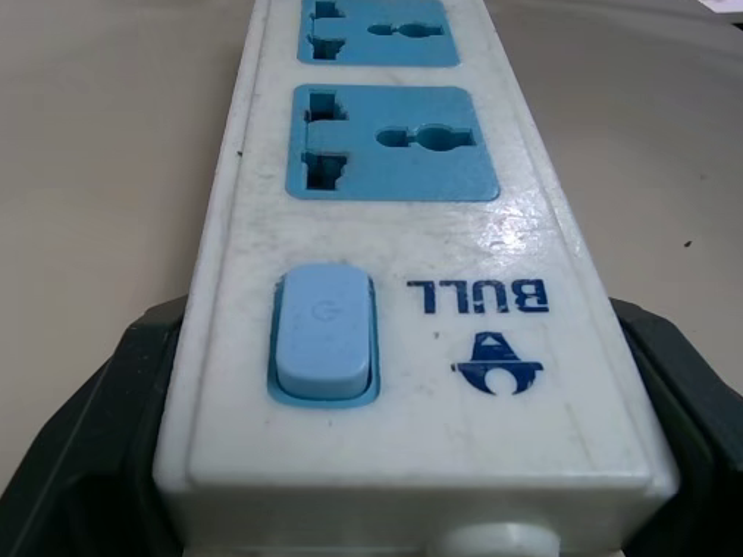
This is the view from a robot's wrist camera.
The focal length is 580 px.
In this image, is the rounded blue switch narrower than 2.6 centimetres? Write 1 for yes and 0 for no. 1
